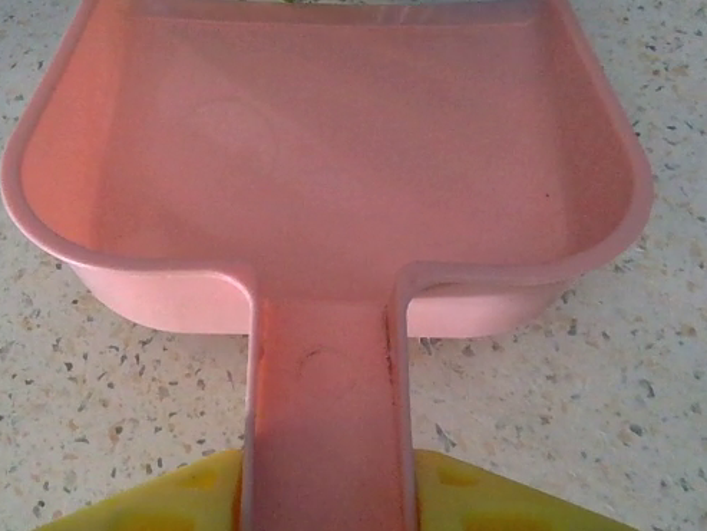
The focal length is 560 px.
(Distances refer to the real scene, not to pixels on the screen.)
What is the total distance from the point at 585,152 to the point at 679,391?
0.06 meters

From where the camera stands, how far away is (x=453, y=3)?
18.6 cm

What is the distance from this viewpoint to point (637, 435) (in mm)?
135

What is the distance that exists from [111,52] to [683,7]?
0.18 m

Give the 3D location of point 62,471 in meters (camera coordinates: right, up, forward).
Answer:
(-0.073, -0.051, 0.134)

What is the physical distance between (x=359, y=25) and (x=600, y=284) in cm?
10.7

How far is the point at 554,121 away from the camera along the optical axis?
0.16m

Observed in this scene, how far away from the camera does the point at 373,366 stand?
9.3 cm

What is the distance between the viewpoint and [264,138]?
0.513ft

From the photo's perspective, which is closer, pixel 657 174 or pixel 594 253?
pixel 594 253

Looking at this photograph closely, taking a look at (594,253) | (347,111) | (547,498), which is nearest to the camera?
(547,498)

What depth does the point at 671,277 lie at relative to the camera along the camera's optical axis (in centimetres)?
15.1

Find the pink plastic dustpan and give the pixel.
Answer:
(331, 141)

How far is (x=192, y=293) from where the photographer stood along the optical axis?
10.0 cm

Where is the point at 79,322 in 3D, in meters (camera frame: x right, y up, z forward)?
(-0.075, -0.016, 0.149)

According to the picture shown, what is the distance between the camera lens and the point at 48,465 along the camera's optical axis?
0.14 metres

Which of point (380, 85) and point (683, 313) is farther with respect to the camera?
point (380, 85)
